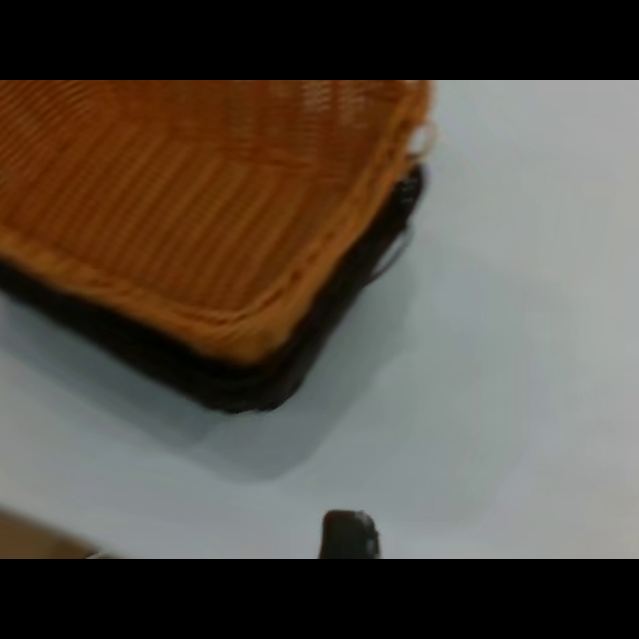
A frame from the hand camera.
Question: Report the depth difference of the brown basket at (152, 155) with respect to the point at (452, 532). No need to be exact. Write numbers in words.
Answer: Eleven centimetres

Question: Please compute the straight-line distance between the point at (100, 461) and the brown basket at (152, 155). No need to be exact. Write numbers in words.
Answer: Twenty-two centimetres

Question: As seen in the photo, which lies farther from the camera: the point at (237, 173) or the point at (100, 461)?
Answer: The point at (237, 173)

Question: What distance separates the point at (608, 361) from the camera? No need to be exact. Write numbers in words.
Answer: Fifty-four centimetres

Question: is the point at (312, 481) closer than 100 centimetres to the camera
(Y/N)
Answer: Y

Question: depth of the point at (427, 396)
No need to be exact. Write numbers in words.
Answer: Fifty-two centimetres

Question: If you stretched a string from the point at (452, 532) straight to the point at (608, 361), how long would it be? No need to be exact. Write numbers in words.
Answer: Fifteen centimetres

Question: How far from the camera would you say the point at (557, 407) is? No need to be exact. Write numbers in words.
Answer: Fifty-two centimetres

